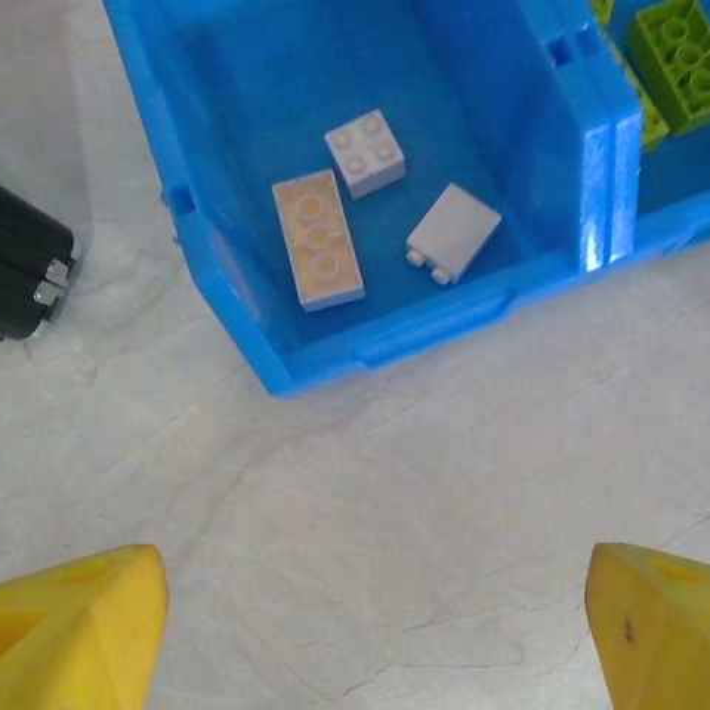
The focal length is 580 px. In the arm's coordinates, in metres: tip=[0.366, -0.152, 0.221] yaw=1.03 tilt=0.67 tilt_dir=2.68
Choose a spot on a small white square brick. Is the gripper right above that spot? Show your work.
Small white square brick: pixel (366, 153)
Where the gripper would land: (396, 514)
Offset right in the image ≈ -0.013 m
Offset up in the image ≈ 0.179 m
Image right, in the arm's axes = (cos(yaw), sin(yaw)) = (cos(1.03), sin(1.03)) = (0.515, 0.857)
Image up, in the arm's axes = (-sin(yaw), cos(yaw)) = (-0.857, 0.515)
Move = offset right × image right + offset up × image up = -0.013 × (0.515, 0.857) + 0.179 × (-0.857, 0.515) = (-0.160, 0.081) m
Goal = tip + move = (0.366, -0.152) + (-0.160, 0.081) = (0.206, -0.071) m
Distance to move = √((-0.160)² + 0.081²) = 0.179 m
Lined up (within 0.02 m)? 0.179 ≥ 0.02, so no
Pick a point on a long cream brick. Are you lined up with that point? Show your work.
Long cream brick: pixel (317, 238)
Where the gripper would land: (396, 514)
Offset right in the image ≈ -0.037 m
Offset up in the image ≈ 0.133 m
Image right, in the arm's axes = (cos(yaw), sin(yaw)) = (cos(1.03), sin(1.03)) = (0.515, 0.857)
Image up, in the arm's axes = (-sin(yaw), cos(yaw)) = (-0.857, 0.515)
Move = offset right × image right + offset up × image up = -0.037 × (0.515, 0.857) + 0.133 × (-0.857, 0.515) = (-0.133, 0.037) m
Goal = tip + move = (0.366, -0.152) + (-0.133, 0.037) = (0.233, -0.115) m
Distance to move = √((-0.133)² + 0.037²) = 0.138 m
Lined up (within 0.02 m)? 0.138 ≥ 0.02, so no
